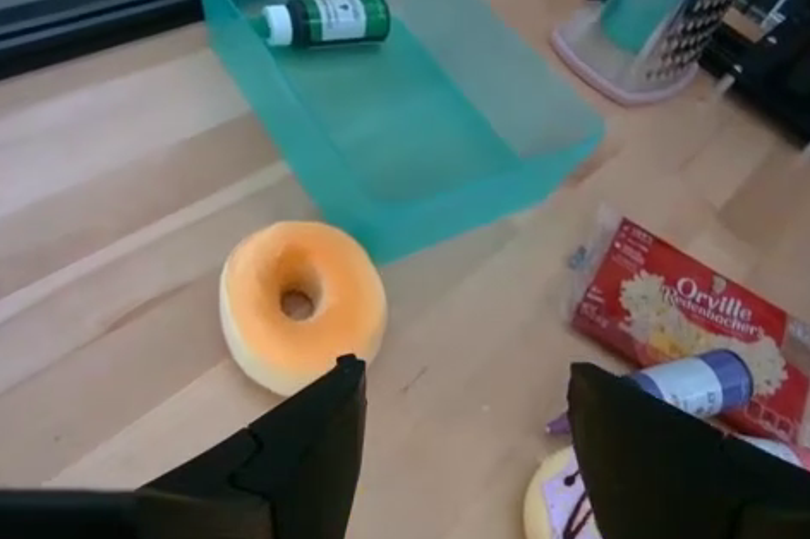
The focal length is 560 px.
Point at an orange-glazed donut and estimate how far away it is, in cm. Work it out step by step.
Pixel: (299, 258)
Edge pixels: (225, 334), (375, 269)
Size in the image = sqrt((375 - 225)^2 + (334 - 269)^2) = 163 px
True size ≈ 8.2 cm
Depth = focal length * true size / size in the image = 560 * 8.2 / 163 = 28.2 cm
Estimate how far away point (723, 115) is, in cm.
55.4
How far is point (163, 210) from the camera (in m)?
0.327
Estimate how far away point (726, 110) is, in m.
0.562
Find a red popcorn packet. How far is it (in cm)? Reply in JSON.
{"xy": [658, 306], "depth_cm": 36.8}
